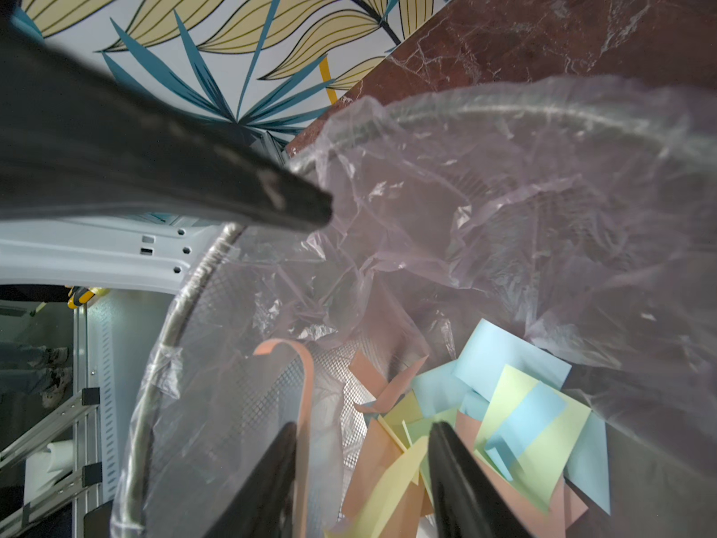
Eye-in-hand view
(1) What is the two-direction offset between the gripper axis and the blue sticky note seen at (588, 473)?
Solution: 14cm to the right, 11cm down
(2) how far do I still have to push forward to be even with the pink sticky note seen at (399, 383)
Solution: 14cm
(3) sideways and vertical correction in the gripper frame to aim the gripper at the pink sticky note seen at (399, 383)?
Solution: 3cm to the right, 12cm down
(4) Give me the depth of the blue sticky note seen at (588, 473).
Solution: 19cm
